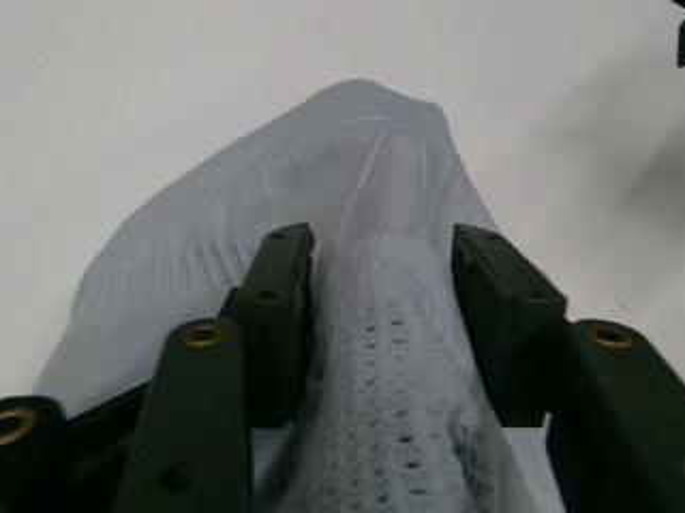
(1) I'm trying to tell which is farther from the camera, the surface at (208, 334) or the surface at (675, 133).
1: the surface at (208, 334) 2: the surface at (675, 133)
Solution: 2: the surface at (675, 133)
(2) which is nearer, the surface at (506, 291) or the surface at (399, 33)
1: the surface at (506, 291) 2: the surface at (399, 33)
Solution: 1: the surface at (506, 291)
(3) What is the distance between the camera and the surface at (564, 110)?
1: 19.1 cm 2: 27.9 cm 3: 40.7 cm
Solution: 2: 27.9 cm
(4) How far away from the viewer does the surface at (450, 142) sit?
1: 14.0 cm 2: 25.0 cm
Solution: 2: 25.0 cm
